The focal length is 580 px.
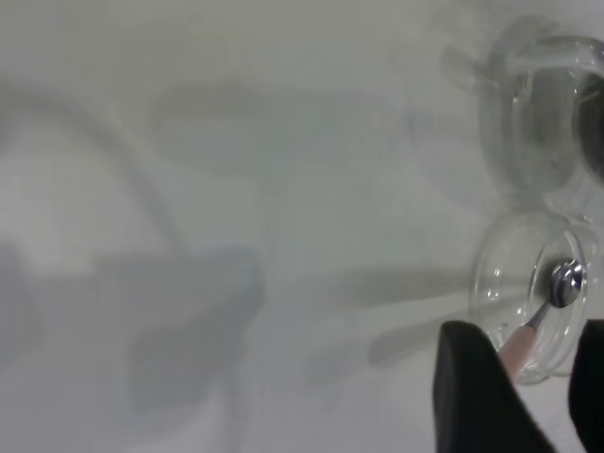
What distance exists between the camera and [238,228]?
0.652ft

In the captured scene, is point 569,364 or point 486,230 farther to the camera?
point 569,364

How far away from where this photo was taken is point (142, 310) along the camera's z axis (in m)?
0.180

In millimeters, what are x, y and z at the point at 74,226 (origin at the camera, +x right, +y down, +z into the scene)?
(-67, -2, 167)

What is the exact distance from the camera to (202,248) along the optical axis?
19.1 cm

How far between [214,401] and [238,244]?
54mm

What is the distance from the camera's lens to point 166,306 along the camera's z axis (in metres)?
0.185

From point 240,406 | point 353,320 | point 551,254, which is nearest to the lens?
point 240,406

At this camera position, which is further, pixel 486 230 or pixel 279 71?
pixel 486 230

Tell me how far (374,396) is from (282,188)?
3.84 inches

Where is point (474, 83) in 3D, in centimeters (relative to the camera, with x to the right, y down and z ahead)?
(7.6, -6.9, 26.7)

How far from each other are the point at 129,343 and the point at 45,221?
1.76 inches

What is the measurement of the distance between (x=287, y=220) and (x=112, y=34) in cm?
8.3

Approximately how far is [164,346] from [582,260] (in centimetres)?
24.5

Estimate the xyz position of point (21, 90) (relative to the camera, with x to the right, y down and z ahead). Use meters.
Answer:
(-0.077, -0.039, 0.157)

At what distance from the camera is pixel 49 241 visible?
16.3 centimetres

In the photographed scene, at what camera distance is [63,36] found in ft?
0.534

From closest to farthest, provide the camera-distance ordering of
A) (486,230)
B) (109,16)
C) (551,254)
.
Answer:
1. (109,16)
2. (486,230)
3. (551,254)

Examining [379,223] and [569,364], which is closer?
[379,223]

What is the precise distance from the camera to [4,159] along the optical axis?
0.156 metres

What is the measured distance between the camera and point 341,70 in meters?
0.221

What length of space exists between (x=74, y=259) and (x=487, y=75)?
0.201m

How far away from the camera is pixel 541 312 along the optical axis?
305mm
